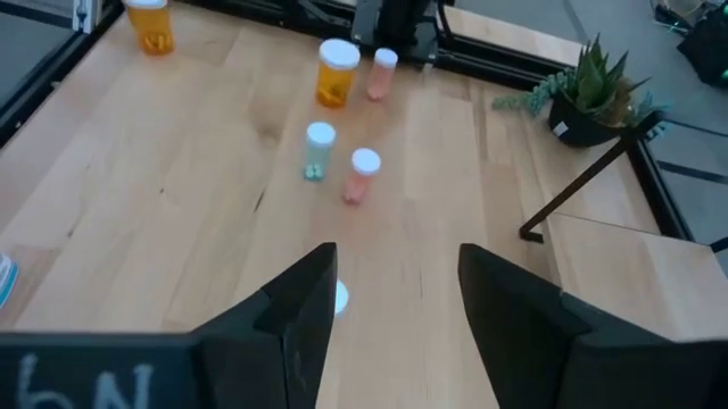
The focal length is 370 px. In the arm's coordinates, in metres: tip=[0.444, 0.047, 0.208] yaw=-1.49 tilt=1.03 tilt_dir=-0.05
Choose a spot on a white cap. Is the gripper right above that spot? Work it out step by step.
White cap: pixel (339, 56)
Going straight down, the gripper lands at: (319, 397)
Offset right in the picture ≈ -0.011 m, ignoring height (the point only appears right of the landing spot because of the viewpoint)
Offset up in the picture ≈ 0.323 m
Picture right, in the arm's axes = (cos(yaw), sin(yaw)) = (cos(-1.49), sin(-1.49)) = (0.081, -0.997)
Picture up, in the arm's axes = (-sin(yaw), cos(yaw)) = (0.997, 0.081)
Move = offset right * picture right + offset up * picture up = -0.011 * (0.081, -0.997) + 0.323 * (0.997, 0.081) = (0.321, 0.037) m
Goal = tip + move = (0.444, 0.047) + (0.321, 0.037) = (0.765, 0.084) m
Distance to move = sqrt(0.321^2 + 0.037^2) = 0.323 m
Lined up (within 0.02 m)? 0.323 >= 0.02, so no
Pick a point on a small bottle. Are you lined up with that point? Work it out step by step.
Small bottle: pixel (365, 158)
Going straight down, the gripper lands at: (319, 397)
Offset right in the picture ≈ 0.021 m
Offset up in the picture ≈ 0.184 m
Picture right, in the arm's axes = (cos(yaw), sin(yaw)) = (cos(-1.49), sin(-1.49)) = (0.081, -0.997)
Picture up, in the arm's axes = (-sin(yaw), cos(yaw)) = (0.997, 0.081)
Move = offset right * picture right + offset up * picture up = 0.021 * (0.081, -0.997) + 0.184 * (0.997, 0.081) = (0.185, -0.006) m
Goal = tip + move = (0.444, 0.047) + (0.185, -0.006) = (0.629, 0.041) m
Distance to move = sqrt(0.185^2 + (-0.006)^2) = 0.185 m
Lined up (within 0.02 m)? 0.185 >= 0.02, so no
